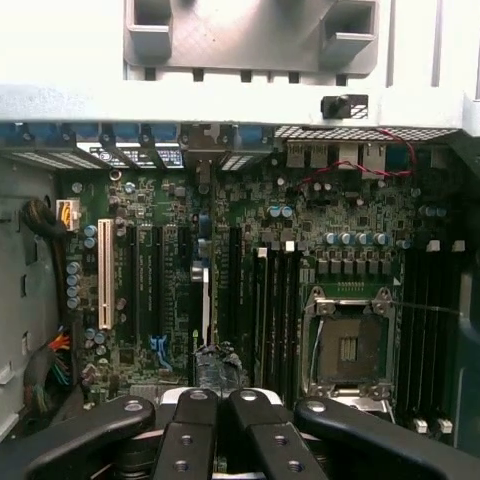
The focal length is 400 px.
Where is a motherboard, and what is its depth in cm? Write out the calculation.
Location: (256, 275)
Edge pixels: (67, 273), (404, 273)
Size in pixels = 404 - 67 = 337 px
Actual size: about 27.2 cm
Depth = focal length * actual size / size in pixels = 400 * 27.2 / 337 = 32.3 cm
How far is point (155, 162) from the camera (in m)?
0.271
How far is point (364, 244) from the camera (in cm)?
31.5
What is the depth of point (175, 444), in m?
0.083
